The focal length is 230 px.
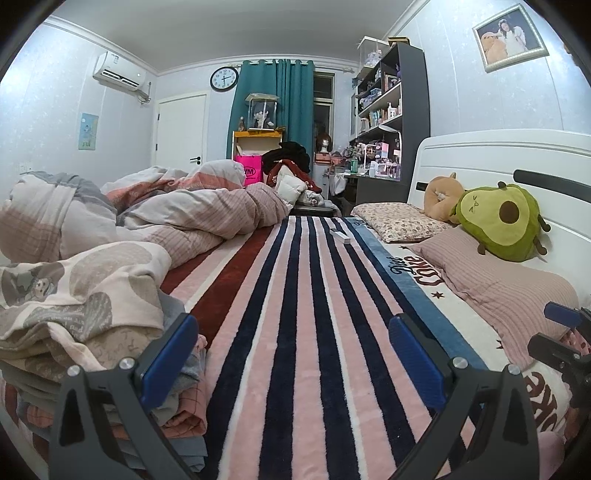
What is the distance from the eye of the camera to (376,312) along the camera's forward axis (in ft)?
1.448

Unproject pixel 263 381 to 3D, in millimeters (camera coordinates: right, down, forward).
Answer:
(-41, 178, 266)

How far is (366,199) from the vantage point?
58.93 inches

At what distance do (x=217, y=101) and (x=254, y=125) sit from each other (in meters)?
0.749

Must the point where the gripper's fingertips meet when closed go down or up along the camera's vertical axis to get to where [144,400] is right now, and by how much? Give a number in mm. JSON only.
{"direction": "down", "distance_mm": 18}

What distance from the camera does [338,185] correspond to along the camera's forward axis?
6.000 ft

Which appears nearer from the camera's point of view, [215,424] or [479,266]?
[215,424]

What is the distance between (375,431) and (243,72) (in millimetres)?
3499

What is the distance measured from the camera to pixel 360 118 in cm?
228.8

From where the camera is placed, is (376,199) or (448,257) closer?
(448,257)

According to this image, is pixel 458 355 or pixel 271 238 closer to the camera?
pixel 458 355

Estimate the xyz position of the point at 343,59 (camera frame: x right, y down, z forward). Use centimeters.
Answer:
(68.6, -263.7, 228.4)

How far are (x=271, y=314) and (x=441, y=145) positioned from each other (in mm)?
1365

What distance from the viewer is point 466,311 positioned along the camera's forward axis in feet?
1.340

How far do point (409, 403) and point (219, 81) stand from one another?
3610 millimetres

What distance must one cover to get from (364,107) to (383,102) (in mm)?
468

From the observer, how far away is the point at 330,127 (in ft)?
9.024

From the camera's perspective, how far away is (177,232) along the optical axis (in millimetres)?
598

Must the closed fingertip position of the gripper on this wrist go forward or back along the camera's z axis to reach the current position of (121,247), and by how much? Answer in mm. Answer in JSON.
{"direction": "forward", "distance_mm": 65}

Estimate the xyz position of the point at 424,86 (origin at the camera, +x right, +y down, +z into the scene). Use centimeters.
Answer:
(100.8, -124.8, 119.7)

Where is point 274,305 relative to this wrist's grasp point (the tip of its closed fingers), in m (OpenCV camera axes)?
(-0.040, 0.084, 0.328)

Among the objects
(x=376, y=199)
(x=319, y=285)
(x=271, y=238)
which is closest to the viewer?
(x=319, y=285)

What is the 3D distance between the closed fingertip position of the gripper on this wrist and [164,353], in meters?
0.078

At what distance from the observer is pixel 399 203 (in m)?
1.397

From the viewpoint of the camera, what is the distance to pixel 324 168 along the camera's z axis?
2.908m

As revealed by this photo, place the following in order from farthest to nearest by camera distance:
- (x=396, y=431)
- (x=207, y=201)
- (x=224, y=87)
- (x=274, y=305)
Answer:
(x=224, y=87)
(x=207, y=201)
(x=274, y=305)
(x=396, y=431)

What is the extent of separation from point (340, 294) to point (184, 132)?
10.814 ft
